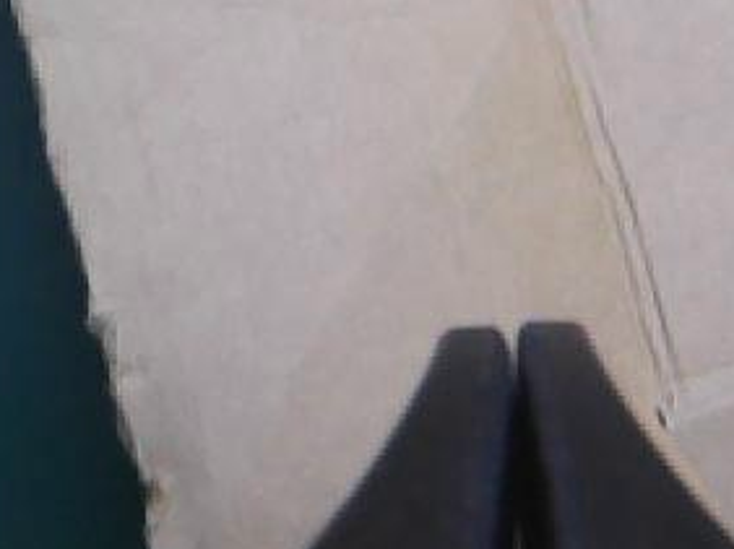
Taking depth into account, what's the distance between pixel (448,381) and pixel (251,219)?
It comes to 5.7 inches.

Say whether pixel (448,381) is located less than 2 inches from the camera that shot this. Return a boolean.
false

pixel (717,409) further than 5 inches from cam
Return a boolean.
true

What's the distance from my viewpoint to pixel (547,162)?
Roughly 9.8 inches.

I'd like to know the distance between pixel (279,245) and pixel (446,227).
1.2 inches or so.

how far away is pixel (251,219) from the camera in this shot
Its depth is about 9.7 inches.

